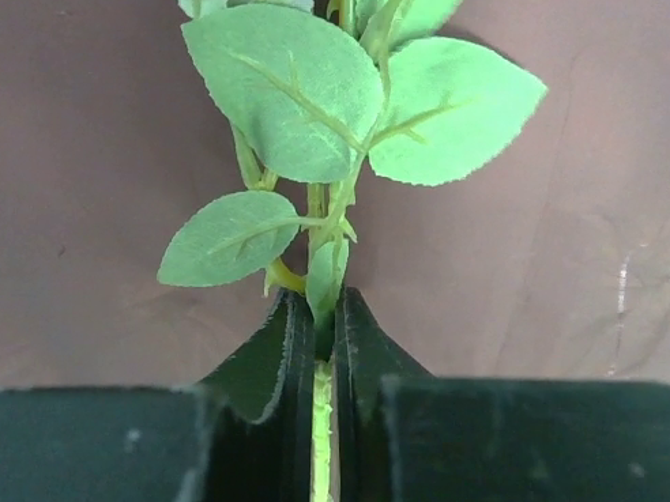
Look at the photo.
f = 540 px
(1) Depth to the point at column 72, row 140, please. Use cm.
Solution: 13.8 cm.
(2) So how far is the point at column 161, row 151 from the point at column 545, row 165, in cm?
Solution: 9.9 cm.
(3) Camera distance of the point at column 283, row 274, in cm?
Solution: 12.8 cm.
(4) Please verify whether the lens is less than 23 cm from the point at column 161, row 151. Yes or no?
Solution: Yes.
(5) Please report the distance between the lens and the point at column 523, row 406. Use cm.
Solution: 3.4 cm.
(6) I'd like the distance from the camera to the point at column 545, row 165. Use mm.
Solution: 136 mm.
